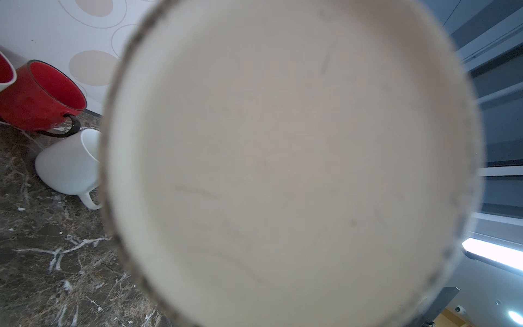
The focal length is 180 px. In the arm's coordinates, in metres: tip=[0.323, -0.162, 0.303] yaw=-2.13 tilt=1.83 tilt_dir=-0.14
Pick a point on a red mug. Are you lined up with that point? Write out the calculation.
Red mug: pixel (44, 98)
Where the gripper would land if it went straight down: below the picture
Offset right in the picture ≈ -0.314 m
Offset up in the picture ≈ 0.198 m
Picture right, in the arm's axes = (cos(yaw), sin(yaw)) = (cos(-2.13), sin(-2.13)) = (-0.531, -0.848)
Picture up, in the arm's axes = (-sin(yaw), cos(yaw)) = (0.848, -0.531)
Move = offset right * picture right + offset up * picture up = -0.314 * (-0.531, -0.848) + 0.198 * (0.848, -0.531) = (0.335, 0.161) m
Target = tip + move = (0.323, -0.162) + (0.335, 0.161) = (0.658, -0.001) m
Length of the move = sqrt(0.335^2 + 0.161^2) = 0.372 m
Lined up (within 0.02 m)? 0.372 >= 0.02, so no
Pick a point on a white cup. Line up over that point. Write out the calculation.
White cup: pixel (66, 164)
Where the gripper would land if it went straight down: below the picture
Offset right in the picture ≈ -0.216 m
Offset up in the picture ≈ 0.207 m
Picture right, in the arm's axes = (cos(yaw), sin(yaw)) = (cos(-2.13), sin(-2.13)) = (-0.531, -0.848)
Picture up, in the arm's axes = (-sin(yaw), cos(yaw)) = (0.848, -0.531)
Move = offset right * picture right + offset up * picture up = -0.216 * (-0.531, -0.848) + 0.207 * (0.848, -0.531) = (0.290, 0.073) m
Target = tip + move = (0.323, -0.162) + (0.290, 0.073) = (0.613, -0.089) m
Length of the move = sqrt(0.290^2 + 0.073^2) = 0.299 m
Lined up to begin with (within 0.02 m)? 0.299 >= 0.02, so no
